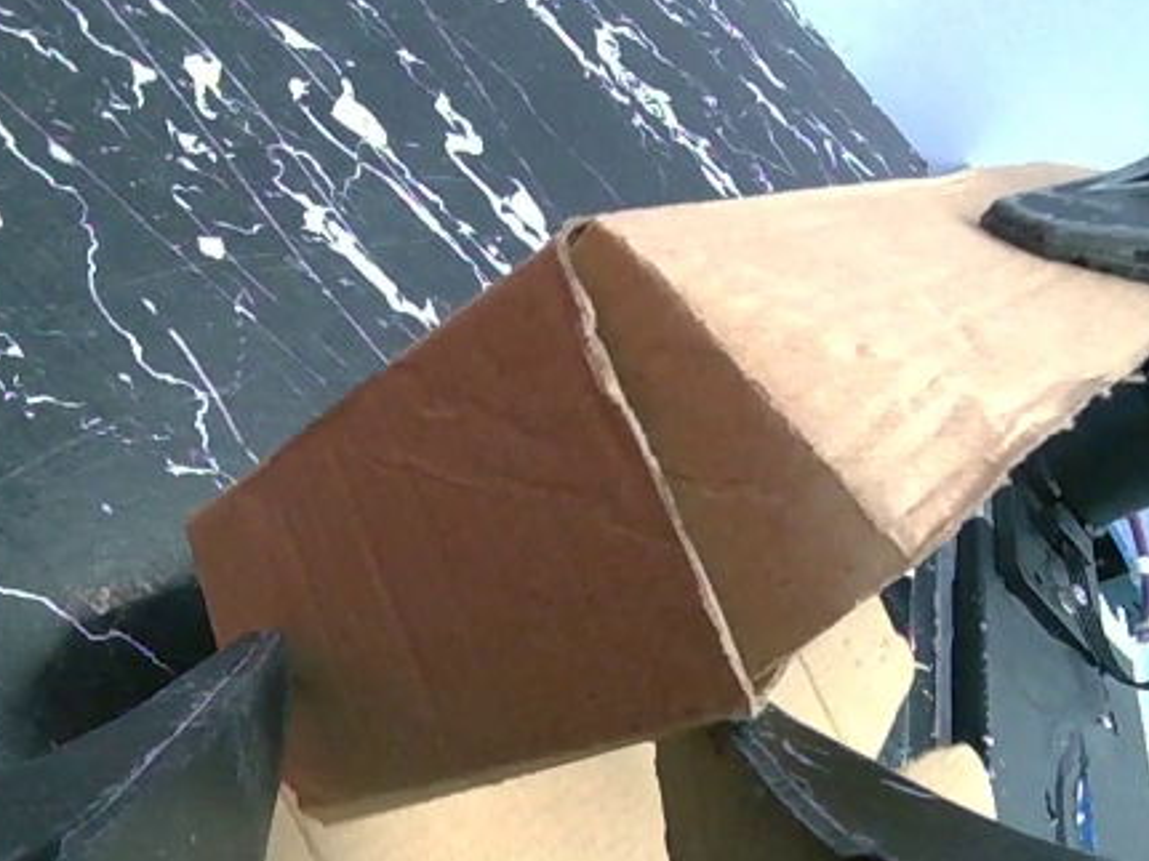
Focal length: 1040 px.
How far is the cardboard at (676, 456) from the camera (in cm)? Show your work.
Physical span ≈ 4.7 cm
Edge pixels: (529, 262), (813, 636)
Span in pixels = √((813 - 529)² + (636 - 262)²) = 470 px
Distance from the camera = focal length × physical span / span in pixels = 1040 × 4.7 / 470 = 10.4 cm
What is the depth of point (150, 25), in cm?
25.4
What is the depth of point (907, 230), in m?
0.14
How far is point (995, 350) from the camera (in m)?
0.12
